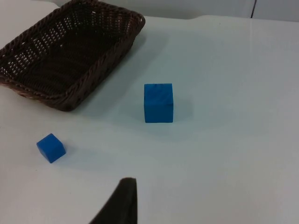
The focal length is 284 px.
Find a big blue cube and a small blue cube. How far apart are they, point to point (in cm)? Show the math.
Big blue cube: pixel (159, 103), depth: about 46.8 cm
Small blue cube: pixel (50, 147), depth: about 44.5 cm
Gap in the image plane: about 18.3 cm
Depth gap = 46.8 - 44.5 = 2.3 cm
Total distance = sqrt(gap in the image plane^2 + depth gap^2) = sqrt(18.3^2 + 2.3^2) = 18.4 cm
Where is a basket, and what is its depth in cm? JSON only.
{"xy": [70, 52], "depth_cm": 62.6}
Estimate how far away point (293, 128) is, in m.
0.49
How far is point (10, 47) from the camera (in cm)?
54.2
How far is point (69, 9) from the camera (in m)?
0.64
